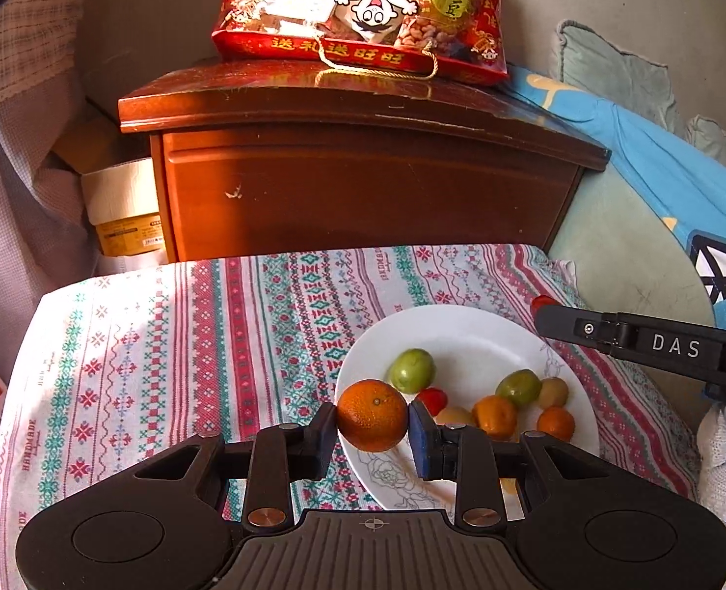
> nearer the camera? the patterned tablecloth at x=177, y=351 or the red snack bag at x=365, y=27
The patterned tablecloth
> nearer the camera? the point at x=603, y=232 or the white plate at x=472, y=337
The white plate at x=472, y=337
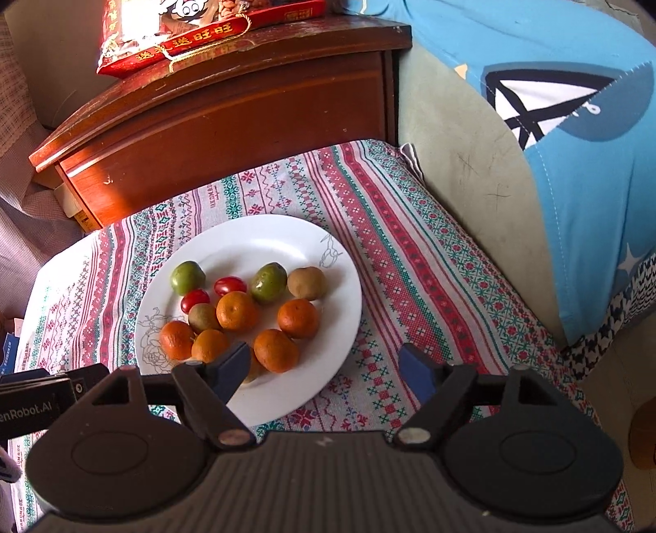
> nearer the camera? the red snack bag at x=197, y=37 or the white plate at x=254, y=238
The white plate
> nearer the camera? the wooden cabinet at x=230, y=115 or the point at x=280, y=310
The point at x=280, y=310
